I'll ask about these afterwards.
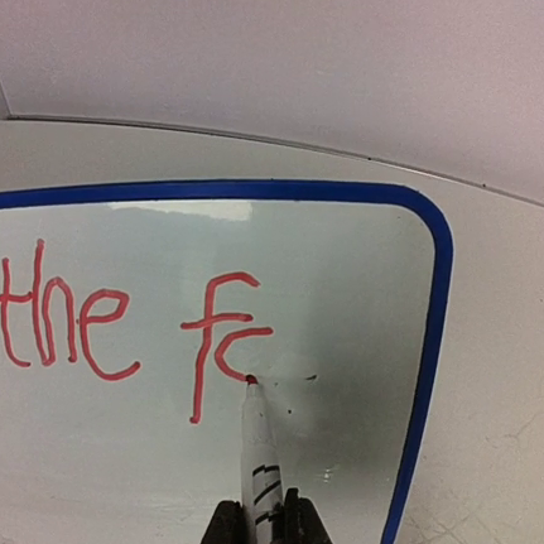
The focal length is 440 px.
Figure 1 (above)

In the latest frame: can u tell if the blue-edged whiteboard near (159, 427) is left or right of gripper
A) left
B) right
A
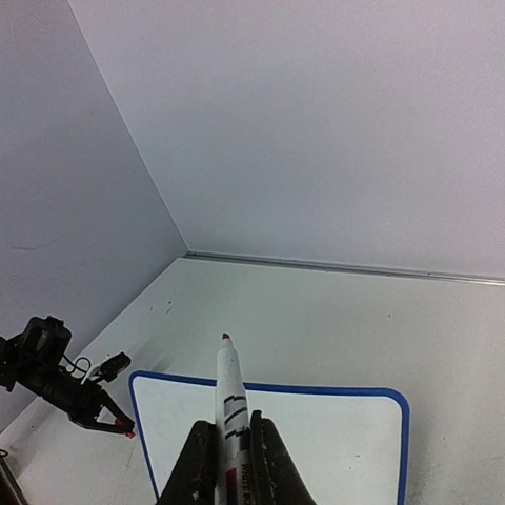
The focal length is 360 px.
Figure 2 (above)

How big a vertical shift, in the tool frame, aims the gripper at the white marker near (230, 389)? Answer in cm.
Up by 0.4 centimeters
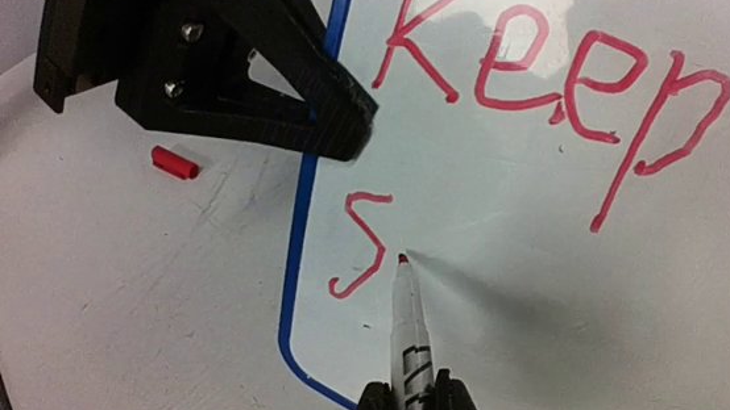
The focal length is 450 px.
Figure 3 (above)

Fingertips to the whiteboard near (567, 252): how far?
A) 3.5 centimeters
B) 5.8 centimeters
B
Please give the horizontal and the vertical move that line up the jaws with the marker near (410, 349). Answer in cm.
Left by 0.3 centimeters / up by 0.8 centimeters
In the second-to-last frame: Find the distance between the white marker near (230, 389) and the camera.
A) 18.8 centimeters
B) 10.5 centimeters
B
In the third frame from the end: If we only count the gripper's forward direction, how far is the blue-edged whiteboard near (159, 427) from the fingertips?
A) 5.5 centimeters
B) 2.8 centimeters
A
